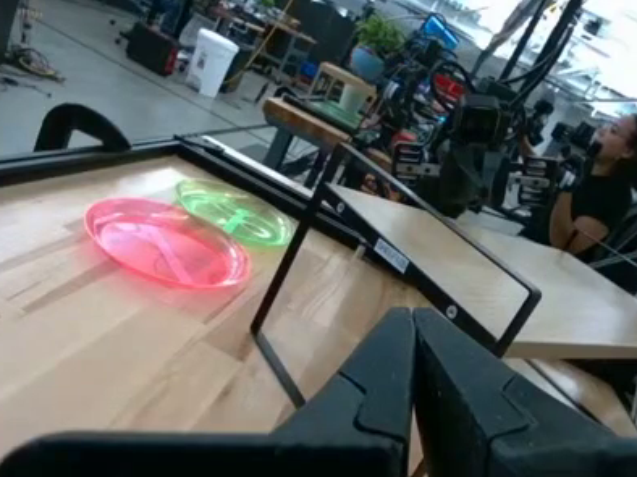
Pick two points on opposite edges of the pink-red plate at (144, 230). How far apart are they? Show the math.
Physical size ≈ 16.2 cm
Edges: (92, 207), (240, 281)
Size in pixels = sqrt((240 - 92)^2 + (281 - 207)^2) = 165 px
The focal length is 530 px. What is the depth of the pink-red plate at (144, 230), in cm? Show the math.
Depth = focal length * physical size / size in pixels = 530 * 16.2 / 165 = 52.0 cm
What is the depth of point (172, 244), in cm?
52.8
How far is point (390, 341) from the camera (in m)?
0.086
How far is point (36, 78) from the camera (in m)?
3.563
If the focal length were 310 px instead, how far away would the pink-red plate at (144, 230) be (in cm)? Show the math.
Depth = focal length * physical size / size in pixels = 310 * 16.2 / 165 = 30.4 cm
